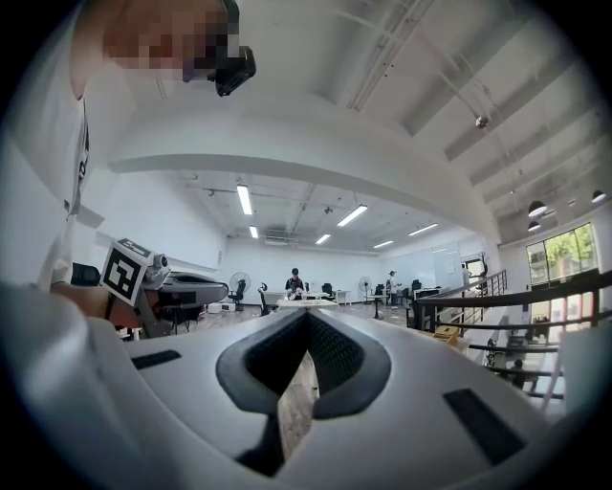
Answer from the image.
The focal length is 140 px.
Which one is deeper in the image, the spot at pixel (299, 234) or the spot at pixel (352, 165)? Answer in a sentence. Between the spot at pixel (352, 165) and the spot at pixel (299, 234), the one lying at greater depth is the spot at pixel (299, 234).
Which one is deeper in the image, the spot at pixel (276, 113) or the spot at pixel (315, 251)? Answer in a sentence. Between the spot at pixel (315, 251) and the spot at pixel (276, 113), the one lying at greater depth is the spot at pixel (315, 251).
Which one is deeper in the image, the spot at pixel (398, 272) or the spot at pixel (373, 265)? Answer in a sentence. Between the spot at pixel (373, 265) and the spot at pixel (398, 272), the one lying at greater depth is the spot at pixel (373, 265).
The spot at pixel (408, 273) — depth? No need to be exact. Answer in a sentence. Looking through the camera, the spot at pixel (408, 273) is about 21 feet away.
